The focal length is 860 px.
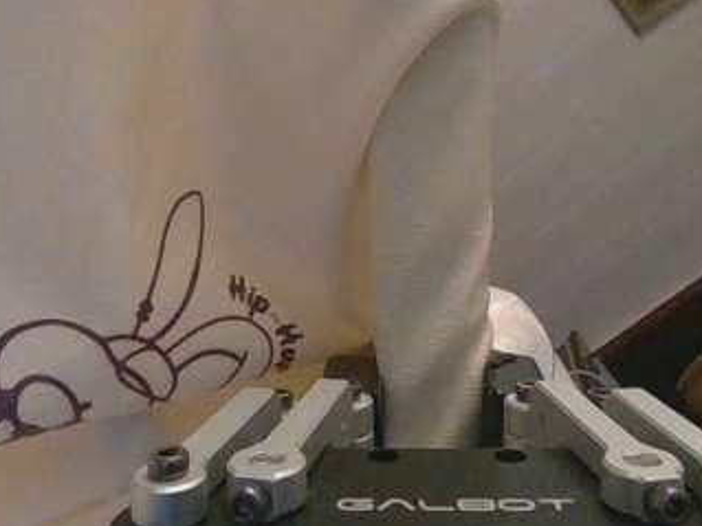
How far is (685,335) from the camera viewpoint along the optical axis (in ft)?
11.397

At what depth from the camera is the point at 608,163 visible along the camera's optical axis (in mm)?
3519

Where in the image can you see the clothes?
[86, 80]

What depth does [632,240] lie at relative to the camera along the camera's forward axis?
11.809ft

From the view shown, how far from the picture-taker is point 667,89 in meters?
3.398

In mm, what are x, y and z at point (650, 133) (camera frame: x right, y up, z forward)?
(1230, 534, 3459)

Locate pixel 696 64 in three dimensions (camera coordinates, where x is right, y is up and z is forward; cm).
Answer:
(139.3, 79.7, 335.4)

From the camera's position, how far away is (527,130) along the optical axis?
352.6 centimetres

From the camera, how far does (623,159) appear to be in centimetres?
350.4

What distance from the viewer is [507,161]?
349.4cm

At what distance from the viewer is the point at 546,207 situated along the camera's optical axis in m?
3.608
